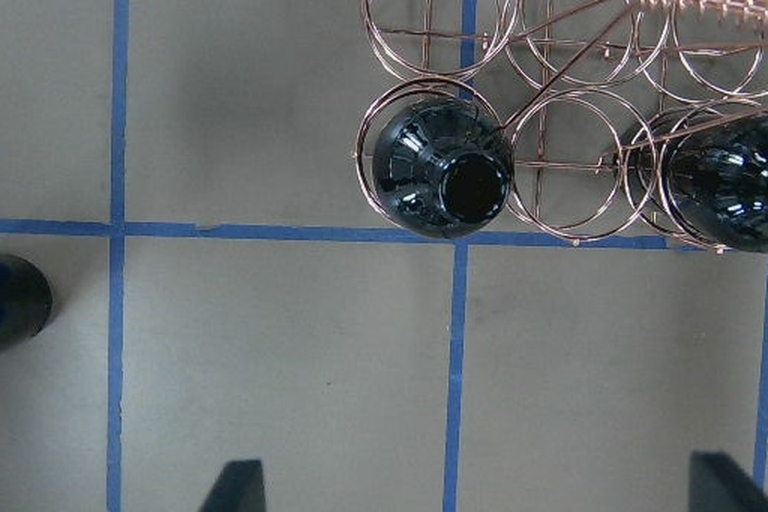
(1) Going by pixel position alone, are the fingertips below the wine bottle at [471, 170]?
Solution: yes
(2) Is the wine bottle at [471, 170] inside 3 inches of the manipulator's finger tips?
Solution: no
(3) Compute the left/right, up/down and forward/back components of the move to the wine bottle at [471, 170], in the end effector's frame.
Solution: right: 0.2 inches; up: 2.6 inches; forward: 3.6 inches
